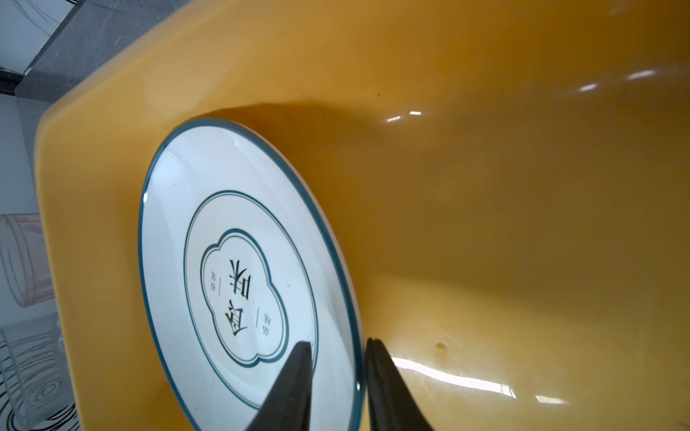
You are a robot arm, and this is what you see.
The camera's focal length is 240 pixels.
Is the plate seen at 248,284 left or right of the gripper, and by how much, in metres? 0.052 to the left
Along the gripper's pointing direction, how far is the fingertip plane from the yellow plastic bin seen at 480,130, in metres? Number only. 0.037
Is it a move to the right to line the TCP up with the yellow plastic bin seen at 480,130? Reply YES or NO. YES.
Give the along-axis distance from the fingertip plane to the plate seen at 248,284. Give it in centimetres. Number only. 5.0
